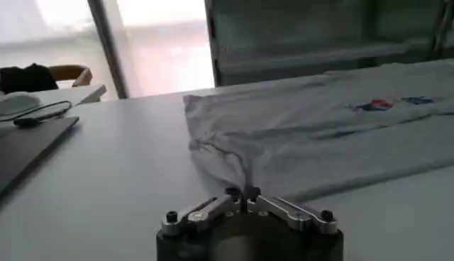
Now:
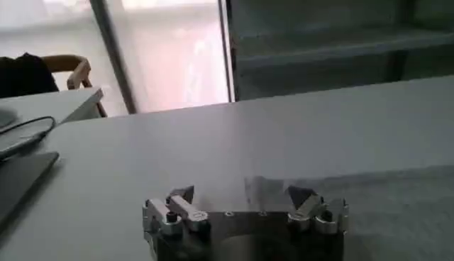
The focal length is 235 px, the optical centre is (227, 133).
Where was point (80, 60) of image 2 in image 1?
[83, 69]
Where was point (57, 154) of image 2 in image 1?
[77, 118]
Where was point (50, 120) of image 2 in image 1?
[67, 104]
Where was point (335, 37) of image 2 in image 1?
[307, 48]
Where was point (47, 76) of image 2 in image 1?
[52, 83]
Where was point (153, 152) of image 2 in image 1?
[146, 116]
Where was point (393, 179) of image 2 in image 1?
[300, 120]
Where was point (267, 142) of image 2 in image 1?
[227, 108]
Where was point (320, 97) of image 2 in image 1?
[273, 84]
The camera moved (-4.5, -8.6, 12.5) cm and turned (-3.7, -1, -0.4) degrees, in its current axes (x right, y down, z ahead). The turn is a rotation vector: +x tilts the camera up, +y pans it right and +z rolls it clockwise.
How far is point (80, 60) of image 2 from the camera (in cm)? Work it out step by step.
Same point in image 1: (83, 69)
Lens distortion: small
Corrected for the turn = (83, 69) rotated by (3.7, 1, 0.4) degrees = (86, 52)
Parallax in y = 52 − 60 = -8 px, too small to triangulate
Depth ≈ 125.0 cm
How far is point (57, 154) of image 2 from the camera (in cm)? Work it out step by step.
Same point in image 1: (77, 118)
Lens distortion: small
Corrected for the turn = (77, 118) rotated by (3.7, 1, 0.4) degrees = (82, 102)
Parallax in y = 102 − 154 = -52 px
Pixels from centre = 102 − 133 = -31 px
Depth = (focal length × move down − pixels from centre × move ahead) / parallax = (235 × (-8.6) − (-31) × 12.5) / (-52) = (-2021 − (-387.5)) / (-52) = -1633.5 / (-52) = 31.4 cm
